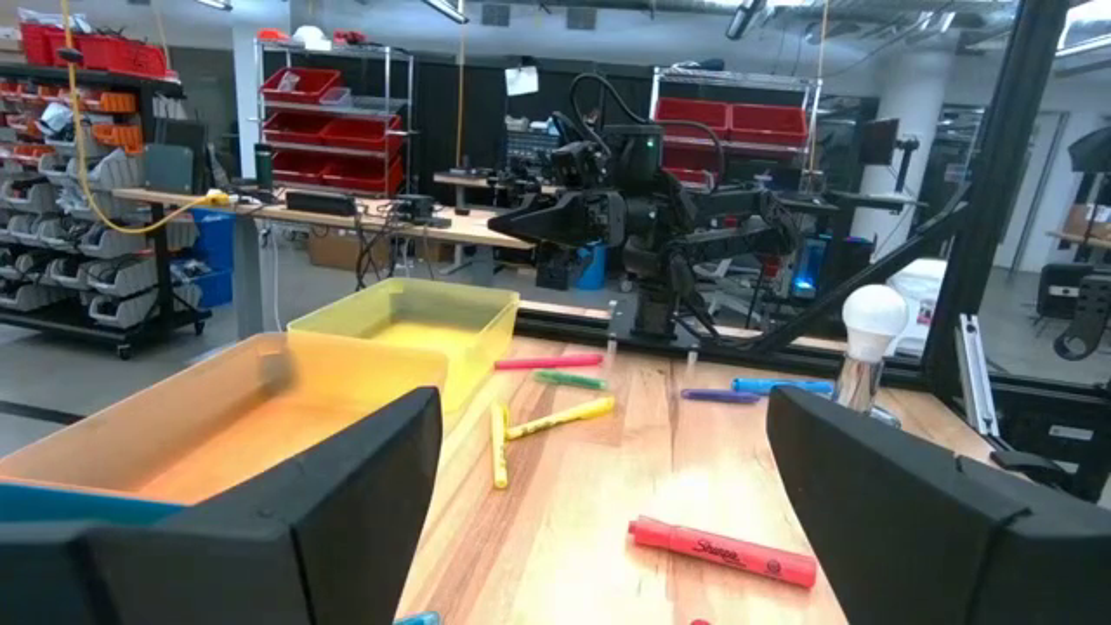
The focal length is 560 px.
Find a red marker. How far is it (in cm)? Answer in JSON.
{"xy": [788, 566], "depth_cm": 36.1}
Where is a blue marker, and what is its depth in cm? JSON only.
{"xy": [747, 384], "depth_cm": 65.6}
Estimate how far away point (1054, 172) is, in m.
4.965
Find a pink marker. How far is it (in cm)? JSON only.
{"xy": [584, 358], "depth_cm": 70.5}
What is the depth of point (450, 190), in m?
4.731
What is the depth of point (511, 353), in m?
0.722
